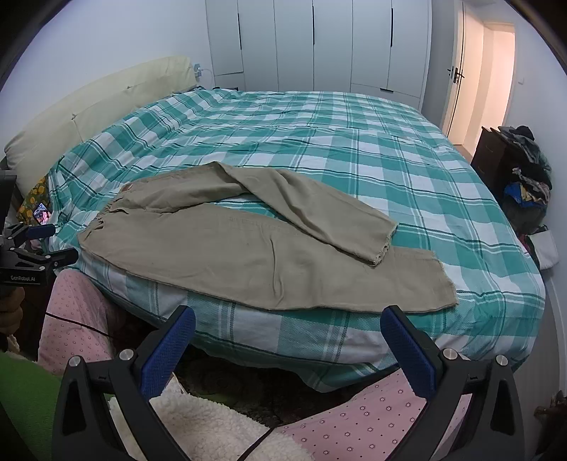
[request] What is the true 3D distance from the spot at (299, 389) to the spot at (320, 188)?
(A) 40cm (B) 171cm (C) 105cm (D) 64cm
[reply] D
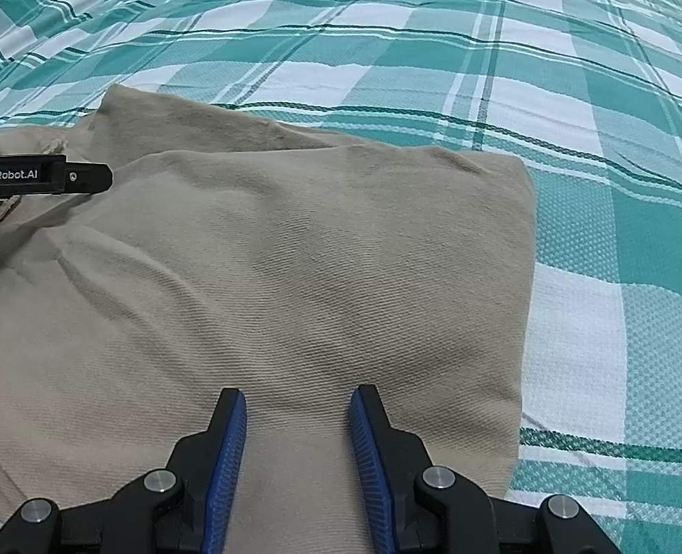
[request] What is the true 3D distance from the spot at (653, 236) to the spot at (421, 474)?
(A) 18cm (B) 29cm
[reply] A
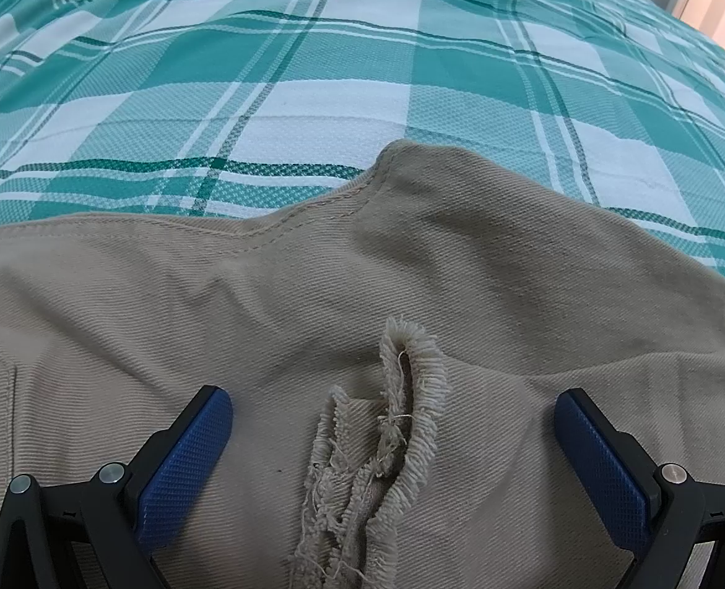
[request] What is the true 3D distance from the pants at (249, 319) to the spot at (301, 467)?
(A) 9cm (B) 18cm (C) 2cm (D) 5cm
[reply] D
